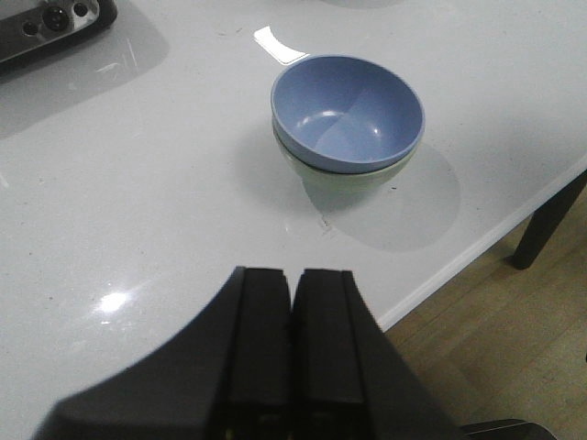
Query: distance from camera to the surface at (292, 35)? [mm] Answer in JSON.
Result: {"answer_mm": 564}
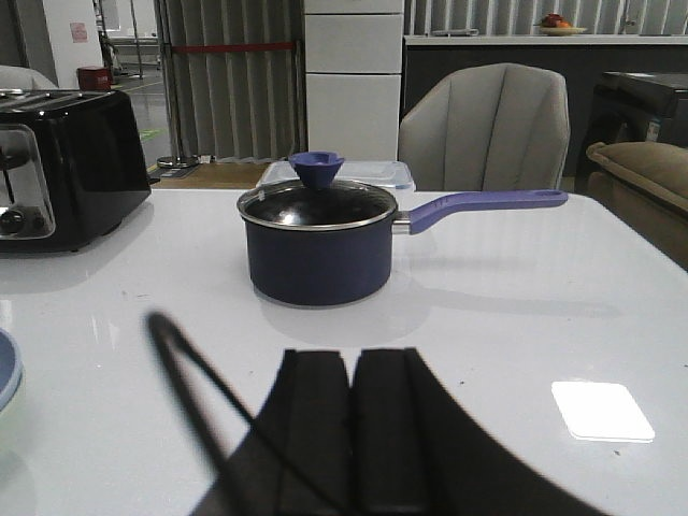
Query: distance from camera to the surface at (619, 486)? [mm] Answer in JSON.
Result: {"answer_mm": 330}
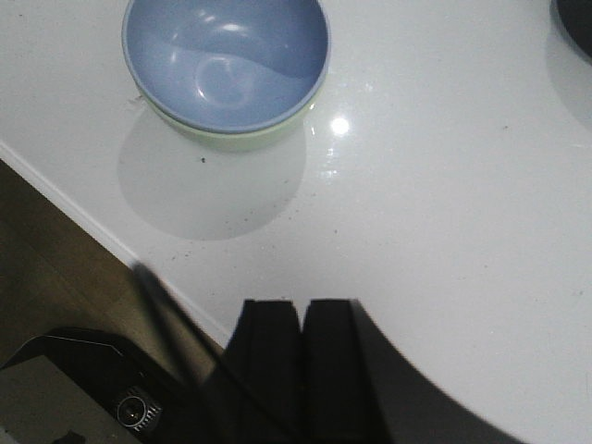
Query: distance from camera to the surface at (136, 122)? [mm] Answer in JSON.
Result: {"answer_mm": 356}
